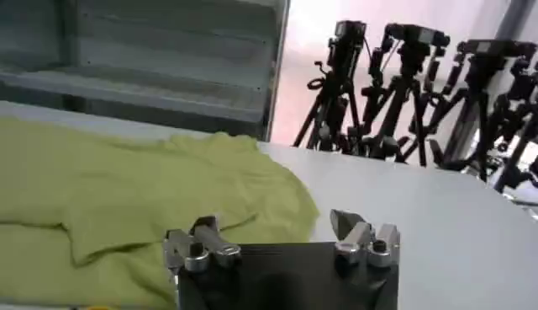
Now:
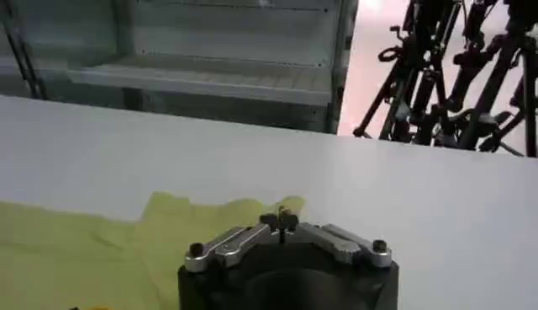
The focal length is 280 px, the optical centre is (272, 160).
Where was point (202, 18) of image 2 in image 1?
[150, 37]
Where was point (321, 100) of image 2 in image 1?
[255, 117]
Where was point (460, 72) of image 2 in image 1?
[367, 102]
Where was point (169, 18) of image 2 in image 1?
[118, 34]
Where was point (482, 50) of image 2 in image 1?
[383, 86]
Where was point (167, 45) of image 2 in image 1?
[114, 59]
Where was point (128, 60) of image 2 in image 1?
[71, 69]
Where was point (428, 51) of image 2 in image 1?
[341, 84]
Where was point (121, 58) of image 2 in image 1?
[64, 66]
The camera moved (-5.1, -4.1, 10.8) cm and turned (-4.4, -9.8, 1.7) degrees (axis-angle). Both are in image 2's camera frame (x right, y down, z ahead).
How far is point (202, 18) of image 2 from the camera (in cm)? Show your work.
Same point in image 1: (150, 37)
Lens distortion: small
Without the rotation = (150, 37) rotated by (4.4, 9.8, -1.7) degrees = (197, 22)
Parallax in x = 197 - 202 = -5 px, too small to triangulate
Estimated depth: about 112.9 cm
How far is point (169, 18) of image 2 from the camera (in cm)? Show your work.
Same point in image 1: (118, 34)
Lens distortion: small
Without the rotation = (118, 34) rotated by (4.4, 9.8, -1.7) degrees = (168, 22)
Parallax in y = 22 - 18 = 4 px, too small to triangulate
Estimated depth: about 115.6 cm
